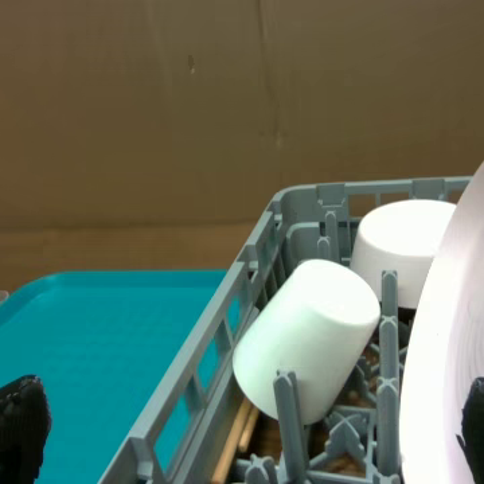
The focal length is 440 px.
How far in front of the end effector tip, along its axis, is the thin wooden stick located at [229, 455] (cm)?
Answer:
11.5 cm
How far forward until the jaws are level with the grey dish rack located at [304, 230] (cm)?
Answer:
36.2 cm
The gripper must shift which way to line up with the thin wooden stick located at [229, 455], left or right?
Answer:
left
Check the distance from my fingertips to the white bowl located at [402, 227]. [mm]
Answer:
286 mm
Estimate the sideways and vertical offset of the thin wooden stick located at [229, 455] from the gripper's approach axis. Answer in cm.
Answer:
left: 1.6 cm / down: 15.8 cm
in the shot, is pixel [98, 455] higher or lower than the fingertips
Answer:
lower
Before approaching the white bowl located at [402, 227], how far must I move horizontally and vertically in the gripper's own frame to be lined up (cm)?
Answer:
right: 11.7 cm / down: 6.5 cm
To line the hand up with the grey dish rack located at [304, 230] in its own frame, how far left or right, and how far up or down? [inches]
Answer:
right: 2.0 in / down: 4.5 in
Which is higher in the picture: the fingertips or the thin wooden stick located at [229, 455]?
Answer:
the fingertips
